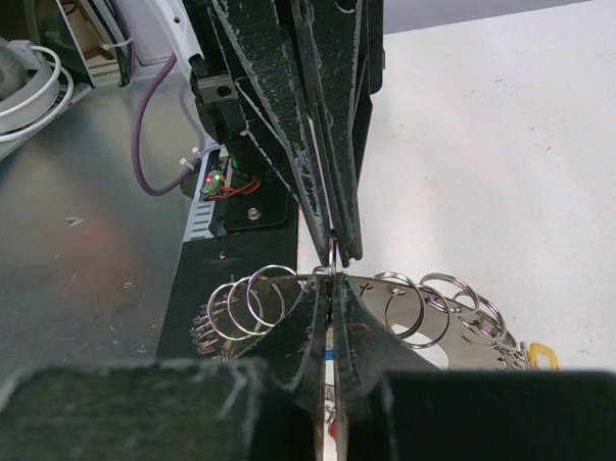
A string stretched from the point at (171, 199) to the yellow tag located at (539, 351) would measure 41.7 cm.
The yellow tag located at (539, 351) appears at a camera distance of 32.4 cm.
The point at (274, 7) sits 12.5 cm from the camera.
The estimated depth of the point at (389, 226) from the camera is 43.2 cm.
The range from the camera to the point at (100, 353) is 41.6 cm.
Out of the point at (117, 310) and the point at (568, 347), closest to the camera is the point at (568, 347).
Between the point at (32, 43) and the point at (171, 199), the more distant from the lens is the point at (32, 43).
